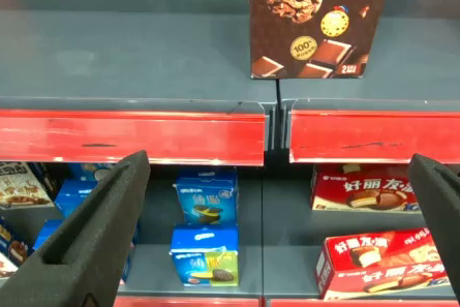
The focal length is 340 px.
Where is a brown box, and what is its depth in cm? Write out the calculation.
Position in the image: (315, 31)
Edges: (250, 33), (374, 33)
Span in the image = 374 - 250 = 124 px
Physical span: about 8.7 cm
Distance = focal length * physical span / span in the image = 340 * 8.7 / 124 = 23.9 cm
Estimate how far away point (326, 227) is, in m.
0.640
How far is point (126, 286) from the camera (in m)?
0.551
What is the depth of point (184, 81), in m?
0.271
